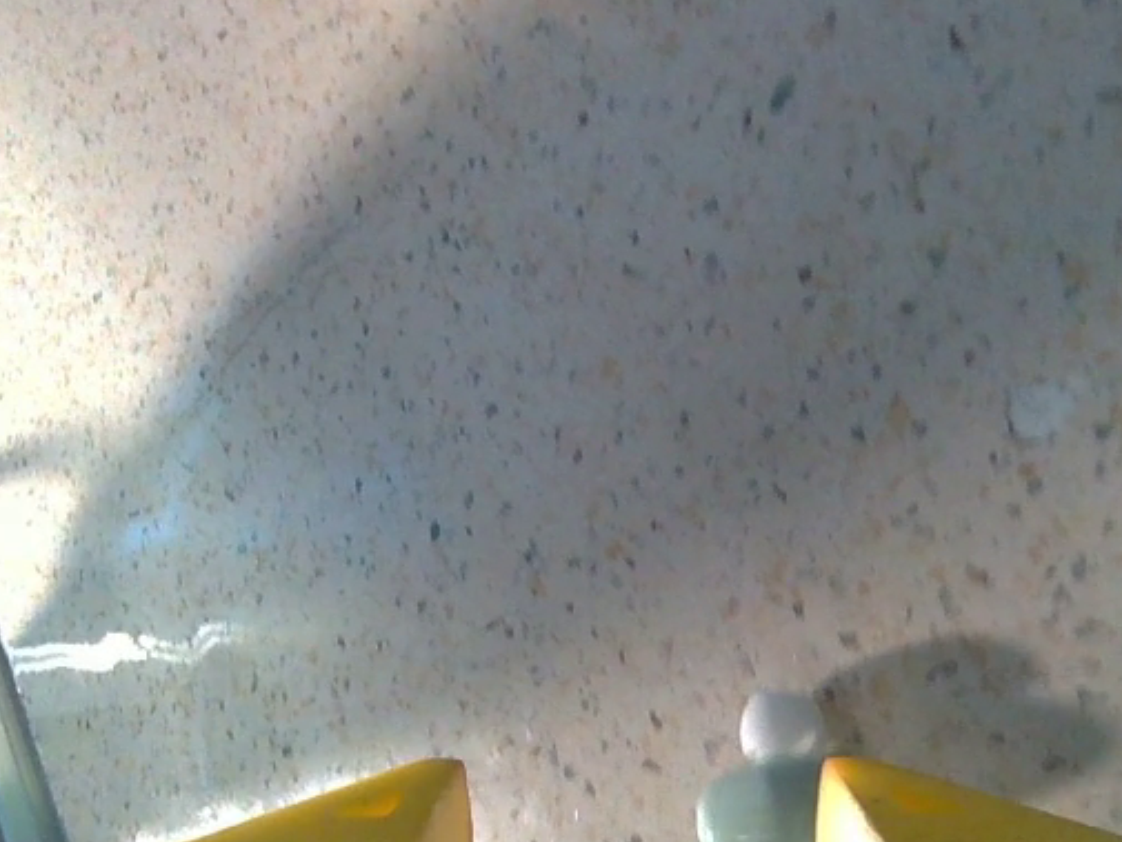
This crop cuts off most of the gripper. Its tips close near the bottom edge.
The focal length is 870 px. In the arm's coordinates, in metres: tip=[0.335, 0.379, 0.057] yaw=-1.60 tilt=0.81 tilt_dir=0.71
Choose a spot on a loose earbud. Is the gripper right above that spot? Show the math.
Loose earbud: at (760, 800)
Going straight down, the gripper lands at: (797, 743)
Offset right in the picture ≈ -0.004 m
Offset up in the picture ≈ -0.008 m
Picture right, in the arm's axes = (cos(yaw), sin(yaw)) = (cos(-1.60), sin(-1.60)) = (-0.029, -1.000)
Picture up, in the arm's axes = (-sin(yaw), cos(yaw)) = (1.000, -0.029)
Move = offset right × picture right + offset up × picture up = -0.004 × (-0.029, -1.000) + (-0.008) × (1.000, -0.029) = (-0.008, 0.004) m
Target = tip + move = (0.335, 0.379) + (-0.008, 0.004) = (0.327, 0.383) m
Length of the move = √((-0.008)² + 0.004²) = 0.009 m
Lined up (within 0.02 m)? 0.009 < 0.02, so yes
